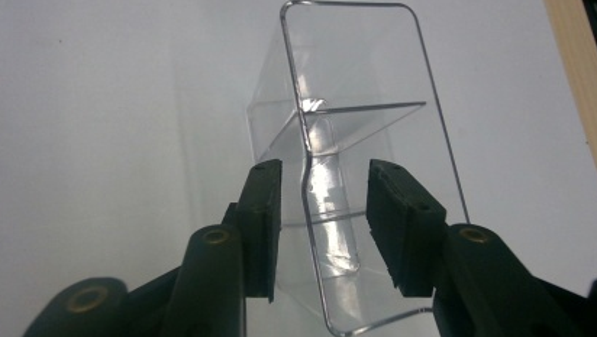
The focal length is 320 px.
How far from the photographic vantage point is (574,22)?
359 mm

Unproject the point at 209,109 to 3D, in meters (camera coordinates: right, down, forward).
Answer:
(-0.059, -0.039, 0.207)

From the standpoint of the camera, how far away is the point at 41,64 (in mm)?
184

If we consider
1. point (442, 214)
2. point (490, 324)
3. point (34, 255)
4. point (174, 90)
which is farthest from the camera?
point (174, 90)

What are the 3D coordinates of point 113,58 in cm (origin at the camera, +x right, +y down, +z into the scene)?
(-11.6, -6.9, 19.6)

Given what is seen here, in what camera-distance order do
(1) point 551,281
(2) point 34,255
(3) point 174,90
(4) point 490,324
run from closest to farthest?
(4) point 490,324
(2) point 34,255
(3) point 174,90
(1) point 551,281

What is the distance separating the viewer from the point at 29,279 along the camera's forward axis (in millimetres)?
165

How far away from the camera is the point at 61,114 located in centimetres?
18.2

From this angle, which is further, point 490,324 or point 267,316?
point 267,316

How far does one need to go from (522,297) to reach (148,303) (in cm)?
6.7

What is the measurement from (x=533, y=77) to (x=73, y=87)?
375 mm

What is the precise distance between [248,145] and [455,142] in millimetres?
168

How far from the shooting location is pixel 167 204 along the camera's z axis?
0.620ft

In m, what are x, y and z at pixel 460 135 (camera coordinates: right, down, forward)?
(0.133, -0.027, 0.259)

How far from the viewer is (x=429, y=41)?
26.9 cm

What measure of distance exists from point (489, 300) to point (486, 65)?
0.290m

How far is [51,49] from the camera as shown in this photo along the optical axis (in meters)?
0.187

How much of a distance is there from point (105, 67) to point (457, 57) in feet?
0.896

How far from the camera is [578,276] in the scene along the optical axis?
0.266 meters

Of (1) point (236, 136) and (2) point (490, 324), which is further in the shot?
(1) point (236, 136)

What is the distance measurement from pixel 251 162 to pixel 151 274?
8.8 centimetres

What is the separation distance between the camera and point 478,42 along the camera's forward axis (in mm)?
284

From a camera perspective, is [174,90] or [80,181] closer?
[80,181]
